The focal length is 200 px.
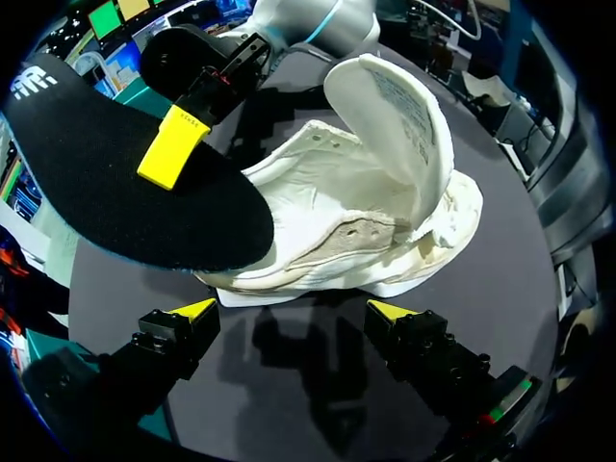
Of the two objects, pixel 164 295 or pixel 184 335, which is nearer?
pixel 184 335

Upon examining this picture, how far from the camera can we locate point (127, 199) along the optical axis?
0.211 ft

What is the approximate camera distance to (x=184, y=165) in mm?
87

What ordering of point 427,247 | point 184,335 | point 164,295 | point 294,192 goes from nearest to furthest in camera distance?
point 184,335 → point 427,247 → point 294,192 → point 164,295

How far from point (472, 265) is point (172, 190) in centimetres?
27.5

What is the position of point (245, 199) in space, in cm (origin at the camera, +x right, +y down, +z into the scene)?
(-3.5, -1.9, 12.5)

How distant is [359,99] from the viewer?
0.08 m

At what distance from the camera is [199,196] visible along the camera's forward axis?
0.10 meters

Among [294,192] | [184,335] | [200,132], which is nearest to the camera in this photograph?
[184,335]

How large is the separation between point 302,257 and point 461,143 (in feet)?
1.14

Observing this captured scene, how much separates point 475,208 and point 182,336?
0.23 metres

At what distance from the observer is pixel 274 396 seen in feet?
0.46

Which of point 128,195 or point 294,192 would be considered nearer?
point 128,195

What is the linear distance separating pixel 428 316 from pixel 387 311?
0.02 metres

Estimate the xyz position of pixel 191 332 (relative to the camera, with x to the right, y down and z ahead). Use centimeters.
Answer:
(-4.6, 4.2, 6.8)

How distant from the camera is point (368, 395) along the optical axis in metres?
0.13

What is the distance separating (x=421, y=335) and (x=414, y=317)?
1.3cm

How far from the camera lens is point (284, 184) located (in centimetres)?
15.5

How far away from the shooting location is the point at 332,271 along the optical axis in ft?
0.36

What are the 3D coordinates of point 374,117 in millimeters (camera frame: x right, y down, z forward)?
(37, -56, 85)

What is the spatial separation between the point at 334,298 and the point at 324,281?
7.0cm

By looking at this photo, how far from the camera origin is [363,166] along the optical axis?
0.467 ft

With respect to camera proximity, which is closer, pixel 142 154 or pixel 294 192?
pixel 142 154
